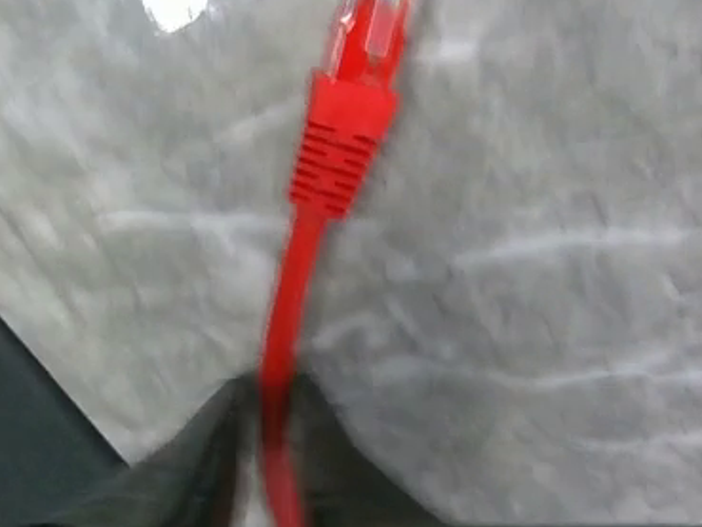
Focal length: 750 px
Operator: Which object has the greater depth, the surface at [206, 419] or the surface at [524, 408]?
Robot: the surface at [524, 408]
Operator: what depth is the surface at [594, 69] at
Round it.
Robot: roughly 13 cm
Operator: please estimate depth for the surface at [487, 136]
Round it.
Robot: roughly 13 cm
